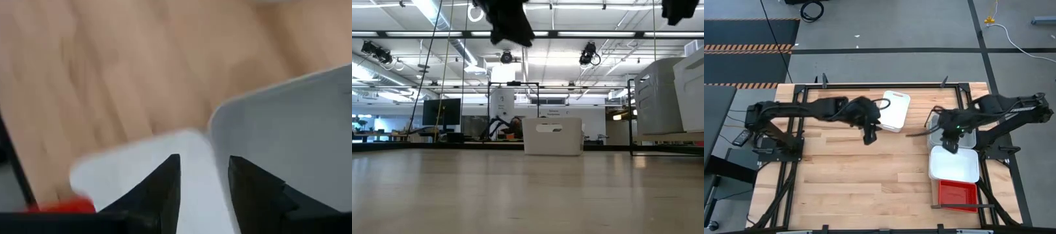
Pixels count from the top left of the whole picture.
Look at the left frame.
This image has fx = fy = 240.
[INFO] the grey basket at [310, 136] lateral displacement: Right: 15.2 cm.
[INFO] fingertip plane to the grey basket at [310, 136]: 18.2 cm.
